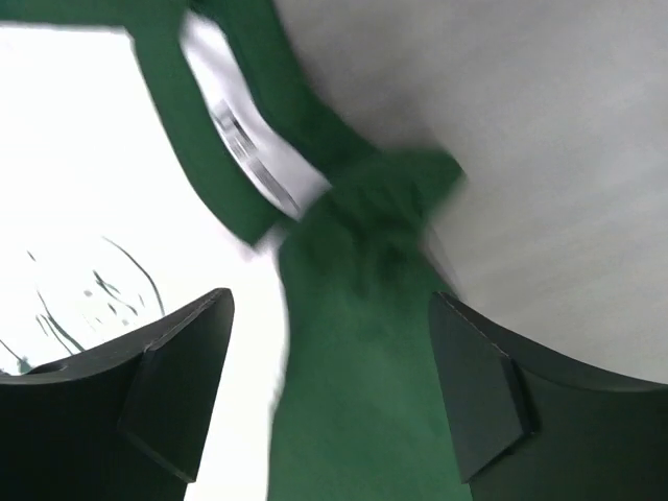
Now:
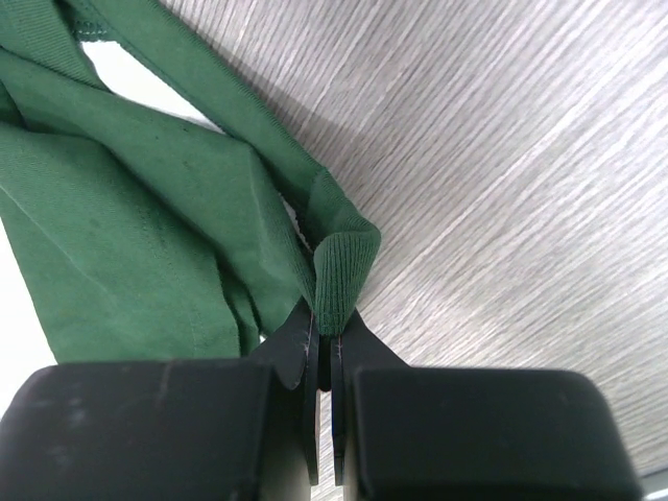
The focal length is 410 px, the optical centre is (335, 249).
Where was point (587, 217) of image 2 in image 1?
out of view
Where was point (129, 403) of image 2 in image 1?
on the gripper
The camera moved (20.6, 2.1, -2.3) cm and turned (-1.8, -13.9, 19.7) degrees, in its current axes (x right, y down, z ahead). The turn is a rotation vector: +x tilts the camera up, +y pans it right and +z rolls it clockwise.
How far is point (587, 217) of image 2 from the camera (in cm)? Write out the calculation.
Same point in image 1: out of view, so can't triangulate
Depth by eye: about 14.5 cm
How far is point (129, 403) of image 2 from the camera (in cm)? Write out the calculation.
Same point in image 1: it moves with the camera, so can't triangulate
Depth by eye: about 3.2 cm
